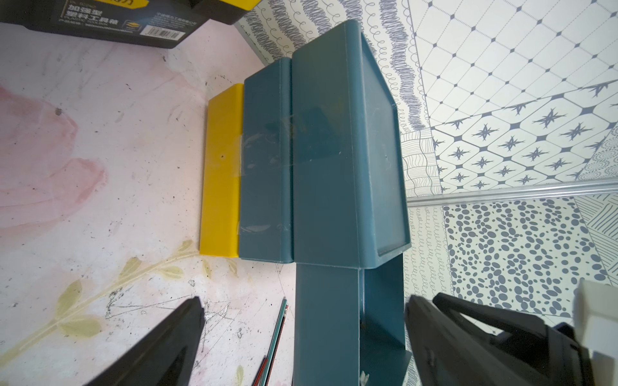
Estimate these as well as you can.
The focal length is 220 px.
<question>Advance the TCP 30 centimetres along its approach direction: would it remain short of the small blue box near 265,229?</question>
<answer>No</answer>
<question>How big is the sideways gap from the hand to the lowest yellow drawer near 224,124, and which way?</question>
<answer>Looks like 10.2 centimetres left.</answer>
<question>I need to line up with the small blue box near 265,229. How far sideways?</question>
<answer>Probably 4.0 centimetres left.</answer>
